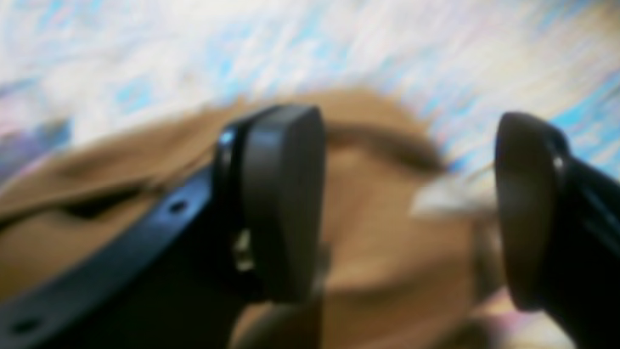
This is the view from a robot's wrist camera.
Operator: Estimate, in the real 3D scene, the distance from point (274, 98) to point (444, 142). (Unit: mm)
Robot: ~117 mm
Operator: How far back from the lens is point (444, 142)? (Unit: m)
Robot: ~0.309 m
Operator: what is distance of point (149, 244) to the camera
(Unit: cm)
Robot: ~7.6 cm
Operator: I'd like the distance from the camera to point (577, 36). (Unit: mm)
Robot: ~423 mm
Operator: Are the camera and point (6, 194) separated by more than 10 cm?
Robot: yes
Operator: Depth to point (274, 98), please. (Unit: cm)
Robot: ~31.3 cm
